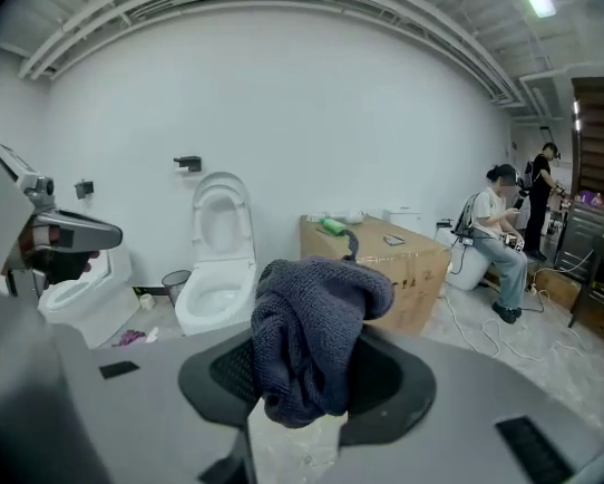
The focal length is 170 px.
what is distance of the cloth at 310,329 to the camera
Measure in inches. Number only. 2.7
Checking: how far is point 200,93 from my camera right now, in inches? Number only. 33.9
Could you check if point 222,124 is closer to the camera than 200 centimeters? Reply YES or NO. YES
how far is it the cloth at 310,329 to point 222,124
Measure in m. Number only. 1.366
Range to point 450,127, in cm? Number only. 122.9
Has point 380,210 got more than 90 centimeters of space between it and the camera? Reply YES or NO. YES
